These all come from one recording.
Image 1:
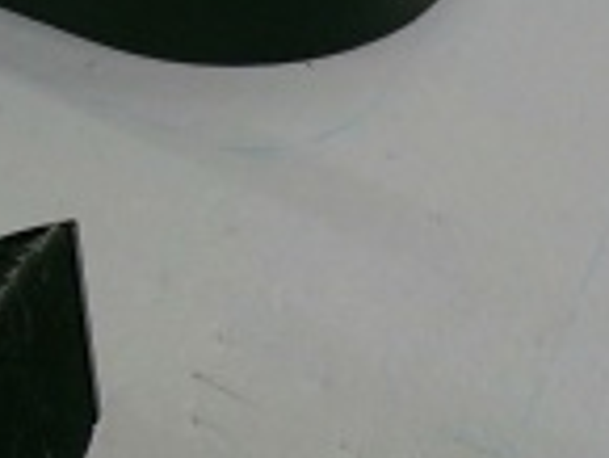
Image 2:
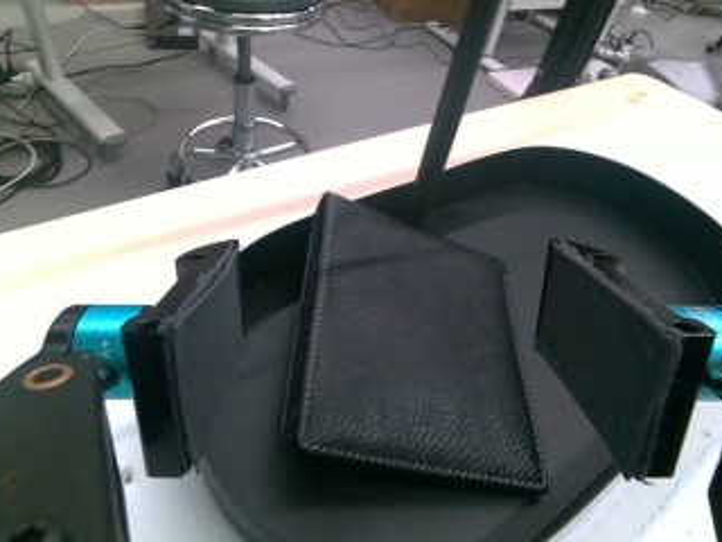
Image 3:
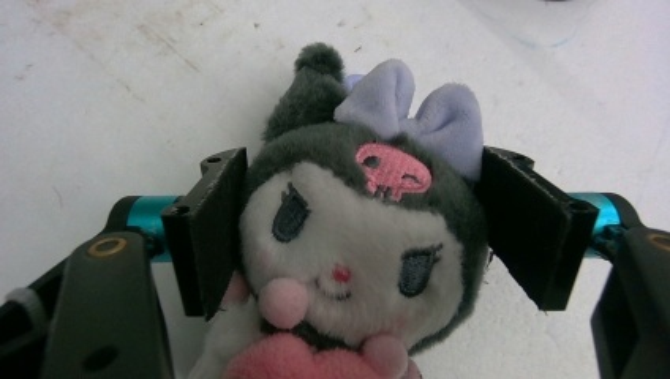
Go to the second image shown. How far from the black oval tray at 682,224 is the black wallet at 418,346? 20.1 centimetres
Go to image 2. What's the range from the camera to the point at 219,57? 174.5 centimetres
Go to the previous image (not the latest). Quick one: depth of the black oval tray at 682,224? 28.9 centimetres
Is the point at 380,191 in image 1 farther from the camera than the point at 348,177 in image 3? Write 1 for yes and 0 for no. 1
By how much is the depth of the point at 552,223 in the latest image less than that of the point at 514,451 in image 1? 10.3 centimetres
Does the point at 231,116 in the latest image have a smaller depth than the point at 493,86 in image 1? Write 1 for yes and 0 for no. 1
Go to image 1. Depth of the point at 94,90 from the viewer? 25.4 centimetres
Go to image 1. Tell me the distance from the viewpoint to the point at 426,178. 23.4 centimetres
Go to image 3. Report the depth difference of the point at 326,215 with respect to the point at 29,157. -3.4 centimetres
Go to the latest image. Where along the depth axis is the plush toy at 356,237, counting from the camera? 7.2 centimetres
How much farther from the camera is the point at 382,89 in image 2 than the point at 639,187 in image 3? 162.4 centimetres
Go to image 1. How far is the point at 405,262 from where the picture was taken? 21.2 centimetres
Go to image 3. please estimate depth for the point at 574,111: 17.4 centimetres
